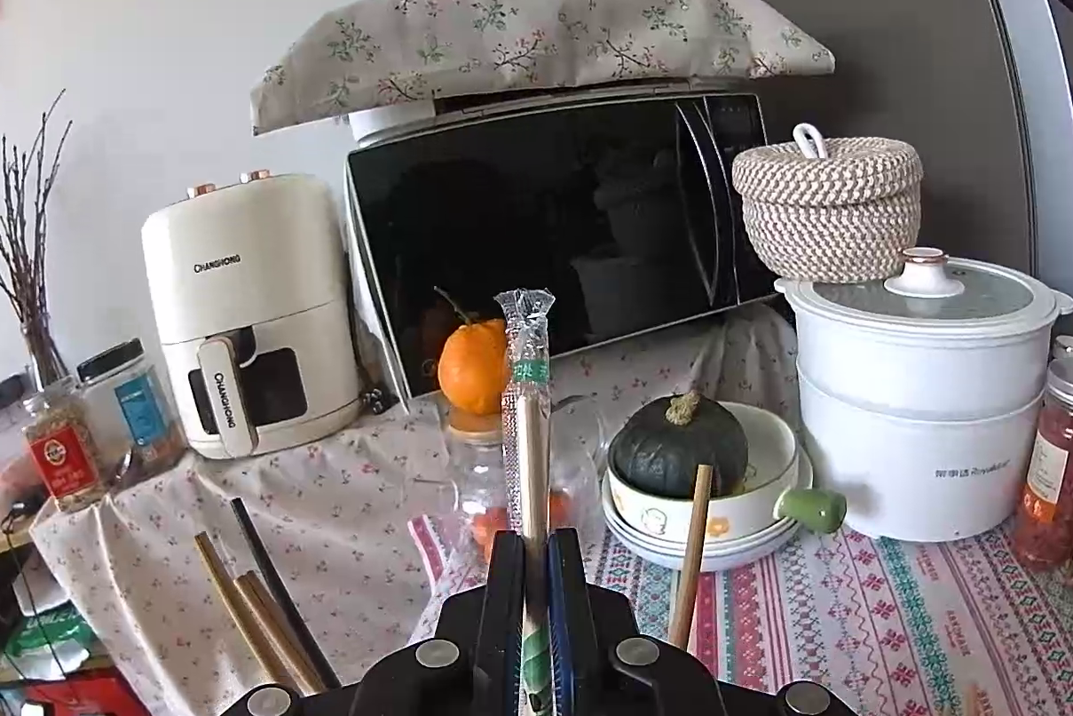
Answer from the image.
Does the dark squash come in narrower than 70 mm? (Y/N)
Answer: N
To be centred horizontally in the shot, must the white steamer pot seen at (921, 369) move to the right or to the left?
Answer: left
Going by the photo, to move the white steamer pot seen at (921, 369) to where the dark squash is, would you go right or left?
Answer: left
